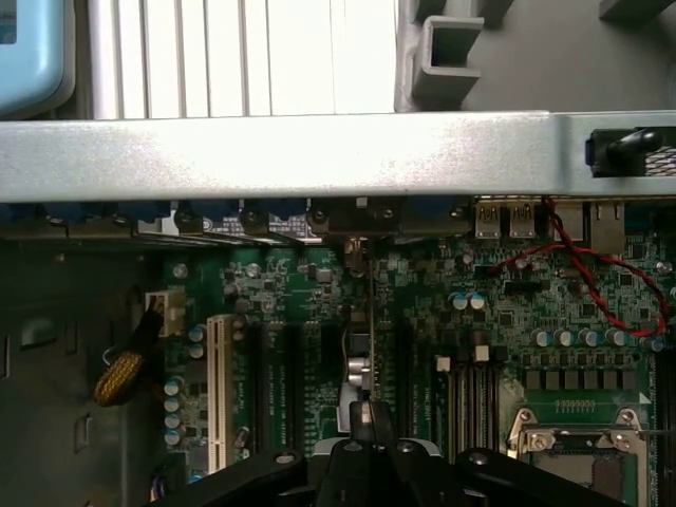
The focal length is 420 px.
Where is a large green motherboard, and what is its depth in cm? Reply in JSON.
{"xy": [508, 361], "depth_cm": 23.1}
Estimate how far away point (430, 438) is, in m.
0.23
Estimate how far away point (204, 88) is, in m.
0.25
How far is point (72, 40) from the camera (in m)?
0.23
